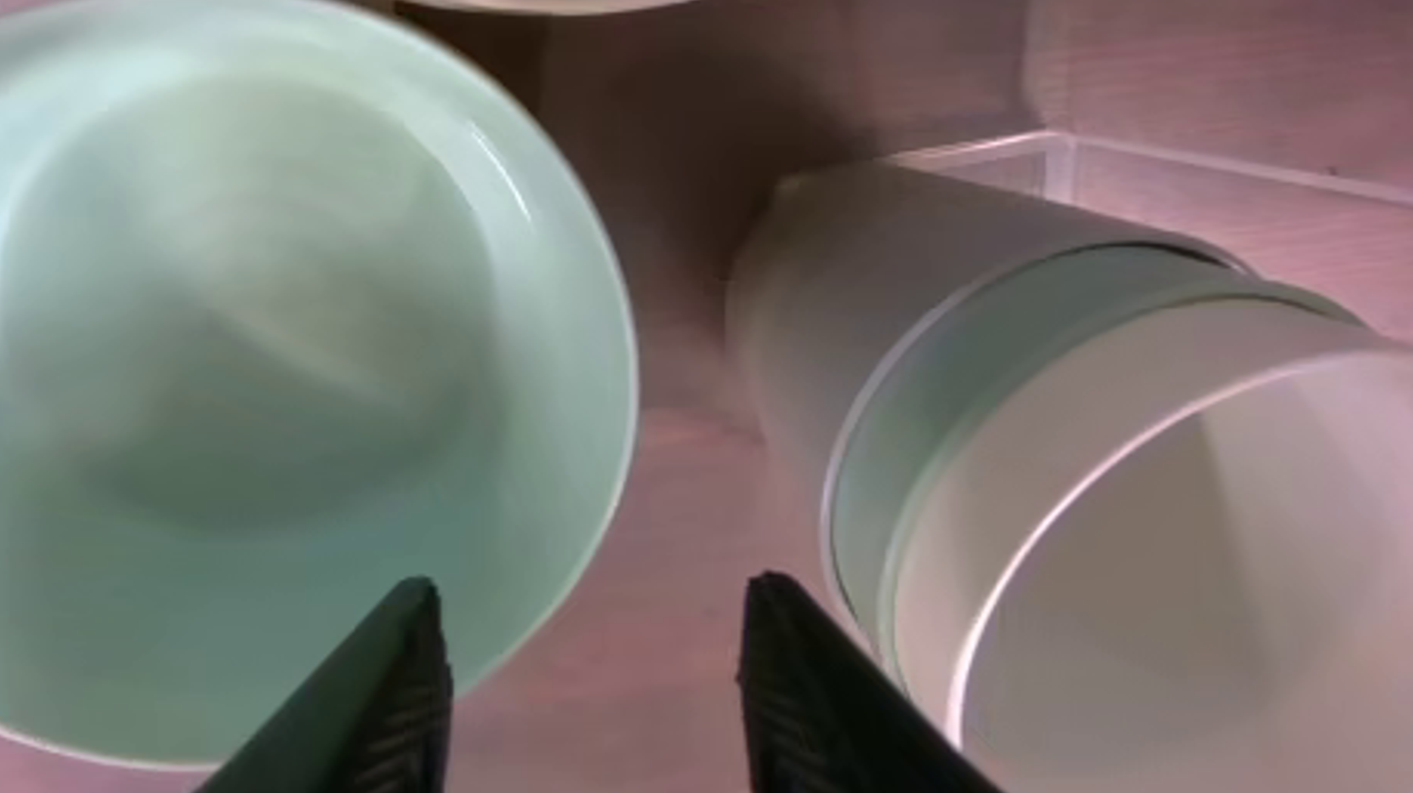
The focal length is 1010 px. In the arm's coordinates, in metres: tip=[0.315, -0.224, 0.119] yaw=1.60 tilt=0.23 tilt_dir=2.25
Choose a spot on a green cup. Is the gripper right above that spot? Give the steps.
Green cup: pixel (186, 344)
Where the gripper would land: (498, 267)
Gap right in the picture ≈ -0.066 m
Gap up in the picture ≈ -0.018 m
Picture right, in the arm's axes = (cos(yaw), sin(yaw)) = (cos(1.60), sin(1.60)) = (-0.029, 1.000)
Picture up, in the arm's axes = (-sin(yaw), cos(yaw)) = (-1.000, -0.029)
Move = gap right · picture right + gap up · picture up = -0.066 · (-0.029, 1.000) + (-0.018) · (-1.000, -0.029) = (0.020, -0.065) m
Target = tip + move = (0.315, -0.224) + (0.020, -0.065) = (0.335, -0.289) m
Distance to move = √(0.020² + (-0.065)²) = 0.068 m
Lined up (within 0.02 m)? 0.068 ≥ 0.02, so no
